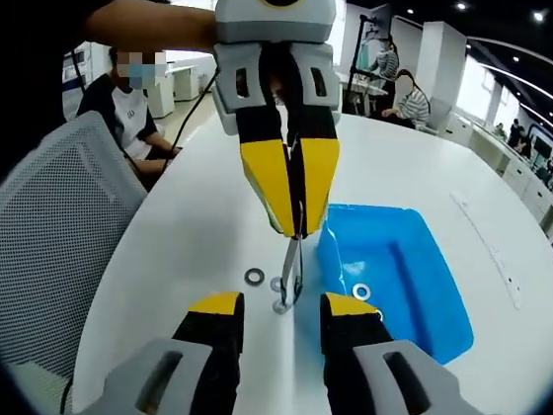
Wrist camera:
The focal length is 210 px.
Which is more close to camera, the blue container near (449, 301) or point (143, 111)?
Looks like the blue container near (449, 301).
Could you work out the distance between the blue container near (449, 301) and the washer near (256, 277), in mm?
They're about 189 mm apart.
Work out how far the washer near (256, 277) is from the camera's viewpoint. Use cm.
It's 19.4 cm away.
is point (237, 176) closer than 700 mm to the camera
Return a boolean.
true
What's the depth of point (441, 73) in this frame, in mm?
Around 2253 mm.
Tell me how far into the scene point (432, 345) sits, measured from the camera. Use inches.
4.8 in or so.
